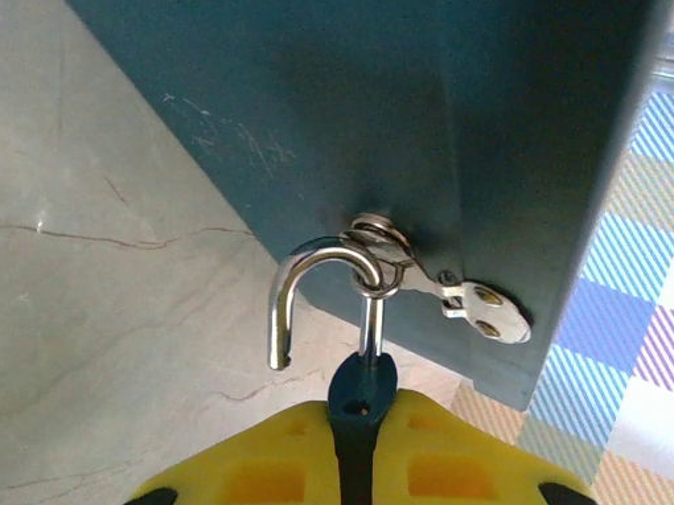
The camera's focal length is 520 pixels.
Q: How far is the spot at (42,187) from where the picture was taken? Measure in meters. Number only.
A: 0.080
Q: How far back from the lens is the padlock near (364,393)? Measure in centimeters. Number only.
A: 8.7
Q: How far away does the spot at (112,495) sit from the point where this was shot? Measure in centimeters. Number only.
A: 12.1
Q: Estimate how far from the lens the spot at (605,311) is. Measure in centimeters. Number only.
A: 61.3
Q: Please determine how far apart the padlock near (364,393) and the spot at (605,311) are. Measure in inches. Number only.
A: 24.2
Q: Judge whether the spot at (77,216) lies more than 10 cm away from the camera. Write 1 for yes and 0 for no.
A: 0
